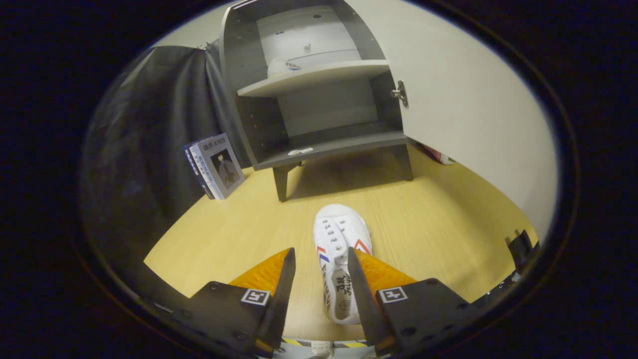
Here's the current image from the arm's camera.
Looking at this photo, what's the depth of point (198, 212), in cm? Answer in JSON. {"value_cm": 48.3}
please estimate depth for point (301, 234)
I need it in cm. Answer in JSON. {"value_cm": 29.8}
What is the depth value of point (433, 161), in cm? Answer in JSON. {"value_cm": 42.4}
